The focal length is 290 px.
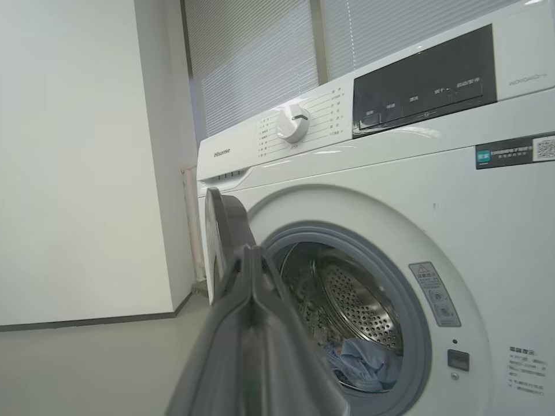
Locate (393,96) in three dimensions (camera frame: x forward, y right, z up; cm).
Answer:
(32.8, 12.7, 12.3)

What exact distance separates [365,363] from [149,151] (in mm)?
1336

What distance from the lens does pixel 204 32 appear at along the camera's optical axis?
5.141 ft

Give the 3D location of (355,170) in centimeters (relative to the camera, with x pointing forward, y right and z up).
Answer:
(35.7, 9.4, 4.5)

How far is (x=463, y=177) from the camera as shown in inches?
11.43

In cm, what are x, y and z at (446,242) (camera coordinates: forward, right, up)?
(32.3, 17.9, -3.7)

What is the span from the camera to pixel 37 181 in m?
1.371

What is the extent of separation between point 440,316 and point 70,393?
1.247 meters

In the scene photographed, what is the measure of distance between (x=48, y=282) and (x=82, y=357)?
54.9cm

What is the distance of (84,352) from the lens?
1.226 metres

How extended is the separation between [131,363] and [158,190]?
2.692 feet

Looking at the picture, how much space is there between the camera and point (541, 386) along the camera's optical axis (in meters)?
0.281

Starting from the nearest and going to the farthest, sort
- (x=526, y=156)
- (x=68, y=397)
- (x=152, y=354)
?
(x=526, y=156), (x=68, y=397), (x=152, y=354)

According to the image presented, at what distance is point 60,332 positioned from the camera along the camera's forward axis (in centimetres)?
143.4

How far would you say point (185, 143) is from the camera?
1714 millimetres

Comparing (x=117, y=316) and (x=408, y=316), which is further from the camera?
(x=117, y=316)

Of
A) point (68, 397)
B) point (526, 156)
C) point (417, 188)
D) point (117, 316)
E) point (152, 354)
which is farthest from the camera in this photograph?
point (117, 316)

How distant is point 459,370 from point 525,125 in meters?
0.271

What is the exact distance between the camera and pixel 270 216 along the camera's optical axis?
0.472 meters

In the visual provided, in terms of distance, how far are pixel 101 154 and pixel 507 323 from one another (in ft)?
5.387

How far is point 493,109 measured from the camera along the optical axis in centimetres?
27.3

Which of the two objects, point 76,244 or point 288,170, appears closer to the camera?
point 288,170
